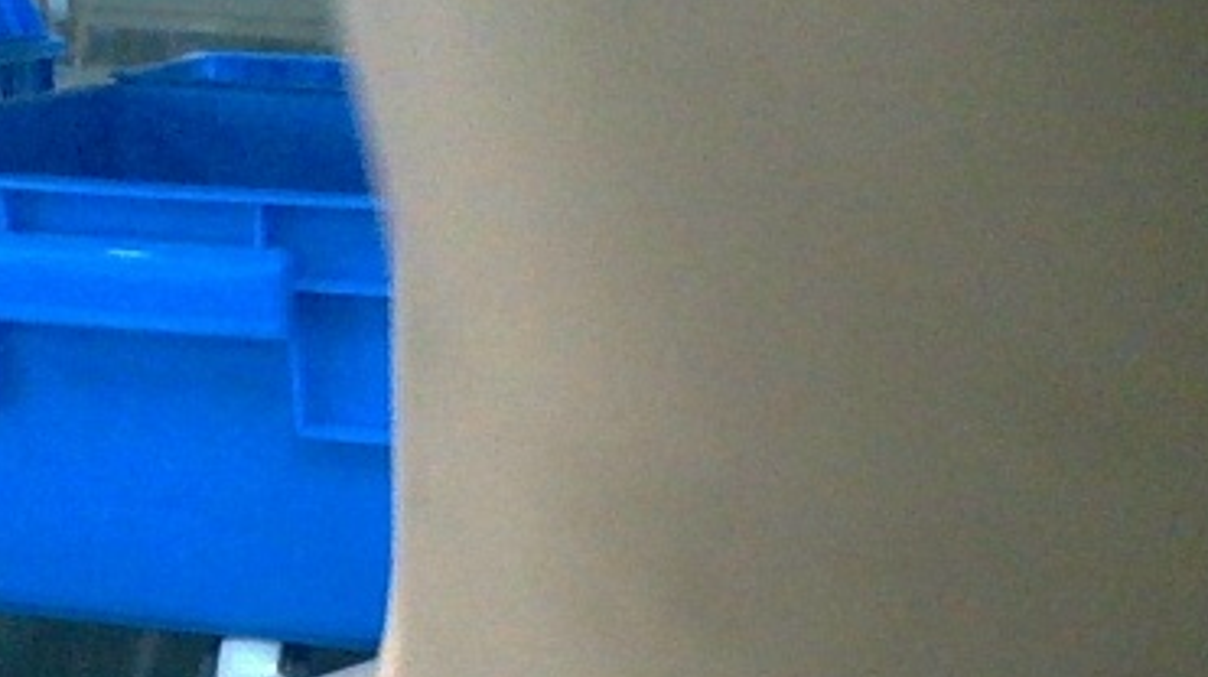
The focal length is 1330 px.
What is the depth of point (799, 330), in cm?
4.5
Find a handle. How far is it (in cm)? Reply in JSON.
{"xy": [40, 281], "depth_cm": 40.3}
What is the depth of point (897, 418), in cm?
4.5
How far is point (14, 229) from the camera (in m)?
0.412
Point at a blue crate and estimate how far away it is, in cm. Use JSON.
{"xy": [70, 336], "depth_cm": 42.0}
